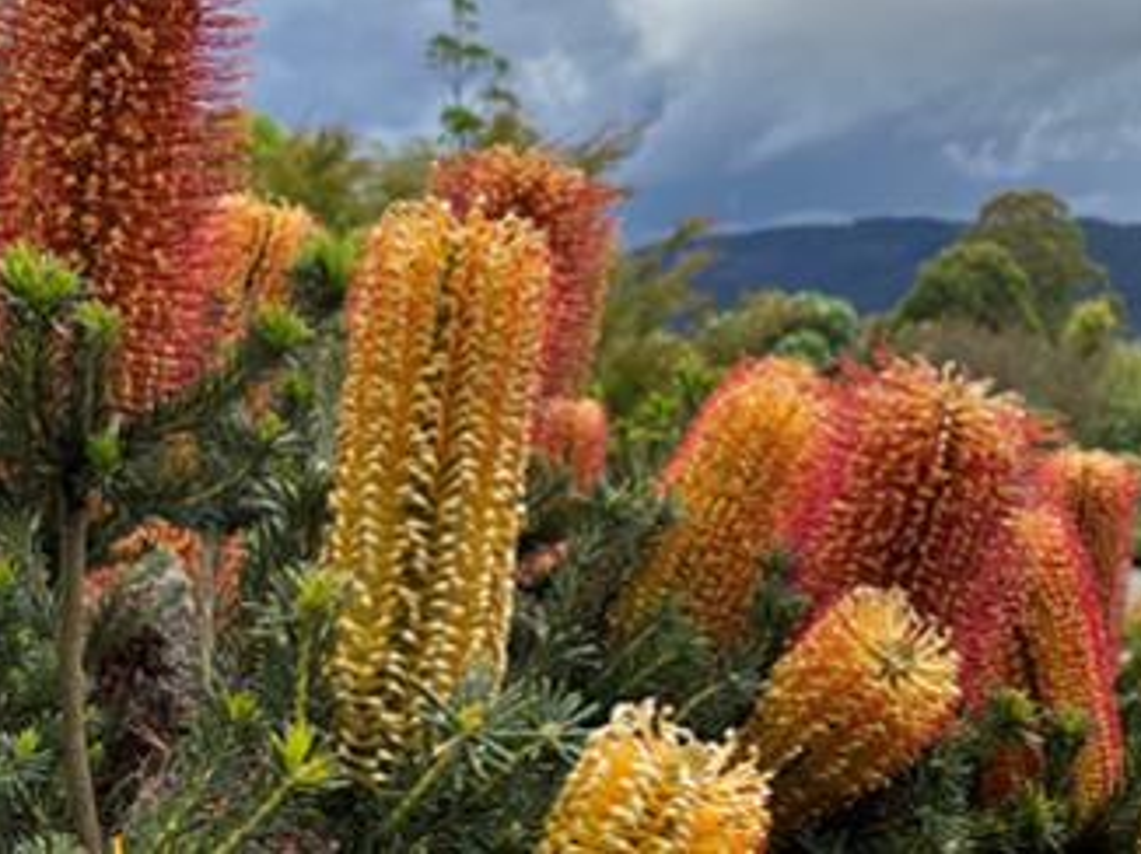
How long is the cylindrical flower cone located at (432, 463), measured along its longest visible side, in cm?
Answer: I'd put the cylindrical flower cone located at (432, 463) at 16.5cm.
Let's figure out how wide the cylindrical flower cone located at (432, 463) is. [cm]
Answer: 5.3cm, roughly.
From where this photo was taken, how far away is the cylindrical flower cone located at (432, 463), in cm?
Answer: About 70.1cm.
